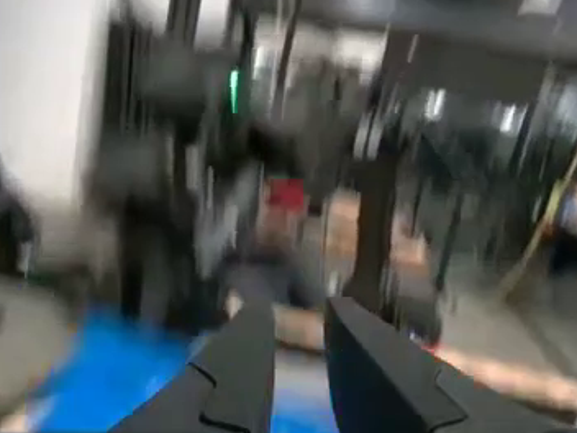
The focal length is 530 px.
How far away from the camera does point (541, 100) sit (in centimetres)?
396.2

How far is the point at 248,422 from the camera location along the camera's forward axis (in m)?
0.06

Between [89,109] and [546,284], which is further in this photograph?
[546,284]

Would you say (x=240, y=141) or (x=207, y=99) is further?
(x=240, y=141)

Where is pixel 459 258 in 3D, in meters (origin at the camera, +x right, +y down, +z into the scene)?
(1.324, 0.326, 4.200)

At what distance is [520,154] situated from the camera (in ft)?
13.23

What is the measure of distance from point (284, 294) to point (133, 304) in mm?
91

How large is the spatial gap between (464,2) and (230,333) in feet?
13.93

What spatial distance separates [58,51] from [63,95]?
0.31 metres

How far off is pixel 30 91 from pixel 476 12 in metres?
3.24

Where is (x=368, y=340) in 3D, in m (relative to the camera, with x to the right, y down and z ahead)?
(0.012, 0.019, 0.084)

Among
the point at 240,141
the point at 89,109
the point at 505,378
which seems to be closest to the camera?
the point at 240,141

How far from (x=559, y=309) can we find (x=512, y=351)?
129.4 centimetres

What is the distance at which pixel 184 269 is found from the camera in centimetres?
31.1

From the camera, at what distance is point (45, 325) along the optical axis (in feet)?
7.95

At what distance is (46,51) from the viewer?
146.70 inches

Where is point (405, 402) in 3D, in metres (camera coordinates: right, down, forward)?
(0.014, 0.023, 0.066)

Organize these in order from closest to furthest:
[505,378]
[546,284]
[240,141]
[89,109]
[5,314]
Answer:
[240,141] → [505,378] → [5,314] → [89,109] → [546,284]

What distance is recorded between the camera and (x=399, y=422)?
68 mm

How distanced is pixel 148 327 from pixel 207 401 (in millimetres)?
261

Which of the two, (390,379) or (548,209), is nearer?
(390,379)

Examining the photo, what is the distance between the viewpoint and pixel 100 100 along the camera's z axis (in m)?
3.81

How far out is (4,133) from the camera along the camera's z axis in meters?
3.85
